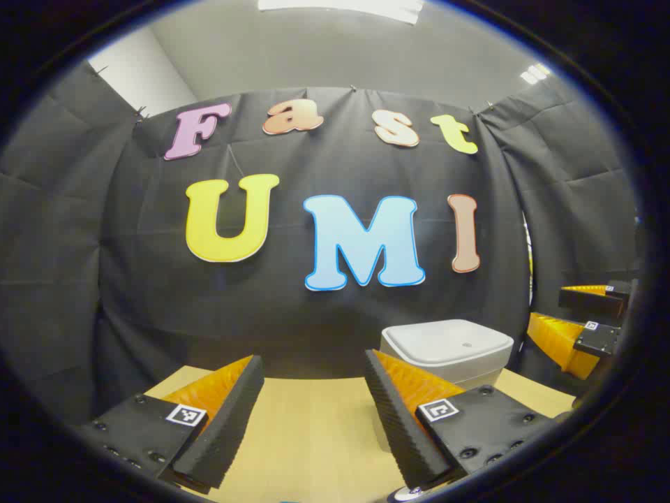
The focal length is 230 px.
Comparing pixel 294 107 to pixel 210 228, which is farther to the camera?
pixel 294 107

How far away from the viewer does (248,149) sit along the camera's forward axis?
30.34 inches

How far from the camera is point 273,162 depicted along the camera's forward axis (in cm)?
77.1

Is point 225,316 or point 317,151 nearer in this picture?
point 225,316

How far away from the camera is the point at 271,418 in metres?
0.413

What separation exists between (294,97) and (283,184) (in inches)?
23.52

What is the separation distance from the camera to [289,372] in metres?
0.680

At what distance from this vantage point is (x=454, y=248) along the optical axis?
81.2cm

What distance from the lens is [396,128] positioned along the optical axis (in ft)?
2.821

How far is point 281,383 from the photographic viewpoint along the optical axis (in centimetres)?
62.7

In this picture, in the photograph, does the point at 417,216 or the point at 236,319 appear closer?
the point at 236,319

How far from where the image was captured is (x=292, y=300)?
709 mm

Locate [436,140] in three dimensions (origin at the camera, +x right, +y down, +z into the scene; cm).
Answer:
(51.1, -61.1, 88.3)

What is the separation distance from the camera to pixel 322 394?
57.2 cm

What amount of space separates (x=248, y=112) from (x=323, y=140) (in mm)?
428

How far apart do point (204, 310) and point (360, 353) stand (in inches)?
23.02

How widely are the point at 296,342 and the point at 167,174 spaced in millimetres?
954

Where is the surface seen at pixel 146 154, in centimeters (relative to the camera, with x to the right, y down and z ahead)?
(-91.9, -57.5, 71.4)

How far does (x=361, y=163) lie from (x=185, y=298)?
0.882 m

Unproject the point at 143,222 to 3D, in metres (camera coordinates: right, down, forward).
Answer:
(-0.786, -0.149, 0.667)

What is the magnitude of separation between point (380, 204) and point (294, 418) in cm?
81.7
